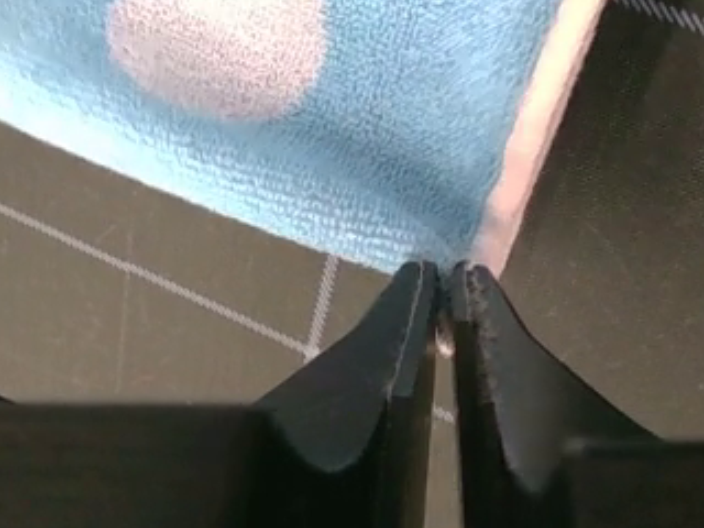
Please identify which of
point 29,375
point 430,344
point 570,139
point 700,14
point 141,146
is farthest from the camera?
point 29,375

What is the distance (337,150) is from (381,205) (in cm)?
1.4

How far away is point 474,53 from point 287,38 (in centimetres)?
3.7

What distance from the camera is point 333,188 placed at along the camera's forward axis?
0.173 m

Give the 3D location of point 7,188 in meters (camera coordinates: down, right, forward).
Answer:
(-0.021, -0.091, 0.241)

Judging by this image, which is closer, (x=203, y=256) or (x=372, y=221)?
(x=372, y=221)

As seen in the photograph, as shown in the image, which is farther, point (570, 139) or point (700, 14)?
point (570, 139)

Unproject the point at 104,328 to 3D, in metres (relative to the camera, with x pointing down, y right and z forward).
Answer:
(0.017, -0.068, 0.251)

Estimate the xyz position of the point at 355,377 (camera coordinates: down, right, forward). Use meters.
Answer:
(0.012, 0.001, 0.095)

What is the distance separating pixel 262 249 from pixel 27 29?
2.78 inches

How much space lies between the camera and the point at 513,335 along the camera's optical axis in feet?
0.352

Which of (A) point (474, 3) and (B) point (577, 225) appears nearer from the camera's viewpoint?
(A) point (474, 3)

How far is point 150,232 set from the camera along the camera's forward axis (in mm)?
225

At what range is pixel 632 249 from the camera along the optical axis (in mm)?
168

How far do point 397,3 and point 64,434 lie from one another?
127mm

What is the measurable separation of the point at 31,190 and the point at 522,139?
143 mm

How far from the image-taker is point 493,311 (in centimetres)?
11.8

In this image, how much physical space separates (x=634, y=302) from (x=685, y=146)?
0.036 meters

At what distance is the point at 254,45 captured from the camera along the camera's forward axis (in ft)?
0.547

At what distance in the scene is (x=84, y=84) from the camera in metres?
0.187

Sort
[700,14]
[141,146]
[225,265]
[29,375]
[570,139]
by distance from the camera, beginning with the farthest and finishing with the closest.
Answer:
[29,375] > [225,265] > [141,146] > [570,139] > [700,14]

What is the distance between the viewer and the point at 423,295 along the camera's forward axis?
0.126 m

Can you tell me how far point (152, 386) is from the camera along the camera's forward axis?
253 millimetres
